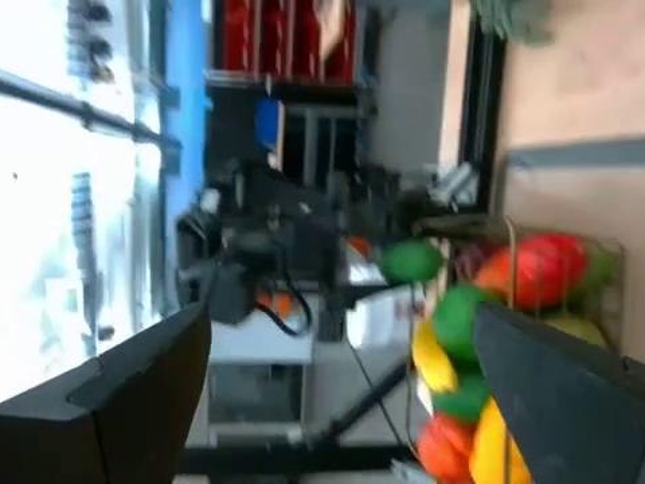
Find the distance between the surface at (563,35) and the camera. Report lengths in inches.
18.7 in or so.
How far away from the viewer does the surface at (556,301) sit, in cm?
Estimated at 39.9 cm.
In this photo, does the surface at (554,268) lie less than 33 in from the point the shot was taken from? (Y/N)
Y
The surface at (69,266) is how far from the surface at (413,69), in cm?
approx 328.9 cm
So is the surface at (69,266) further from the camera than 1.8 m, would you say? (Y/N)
Y
